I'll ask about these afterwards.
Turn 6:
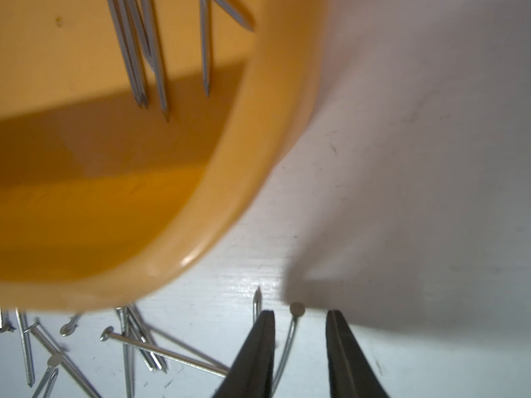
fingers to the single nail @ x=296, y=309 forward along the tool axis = 8 millimetres
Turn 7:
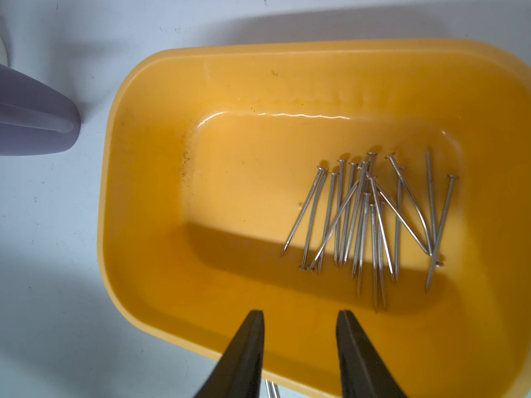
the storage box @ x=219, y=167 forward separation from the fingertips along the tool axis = 123 millimetres
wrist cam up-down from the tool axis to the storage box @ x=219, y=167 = up by 17 millimetres
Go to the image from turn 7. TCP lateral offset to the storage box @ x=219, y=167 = left by 71 millimetres
